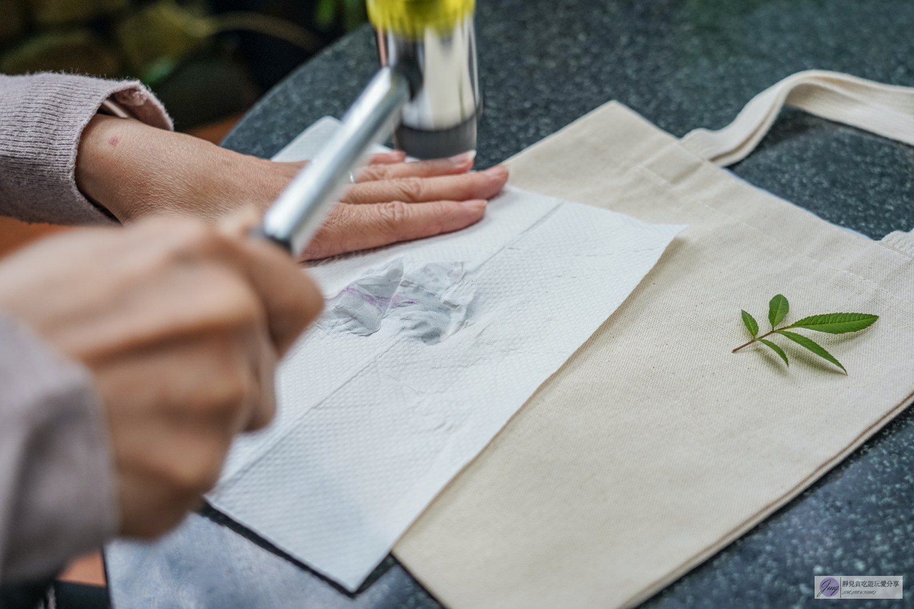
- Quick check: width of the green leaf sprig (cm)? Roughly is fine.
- 3 cm
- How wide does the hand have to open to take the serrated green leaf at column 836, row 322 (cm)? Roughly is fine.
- 1 cm
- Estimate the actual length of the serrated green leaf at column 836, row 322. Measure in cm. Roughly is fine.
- 4 cm
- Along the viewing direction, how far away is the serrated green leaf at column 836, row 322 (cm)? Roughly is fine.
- 43 cm
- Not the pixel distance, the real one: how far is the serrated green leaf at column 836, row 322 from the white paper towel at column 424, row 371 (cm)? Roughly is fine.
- 19 cm
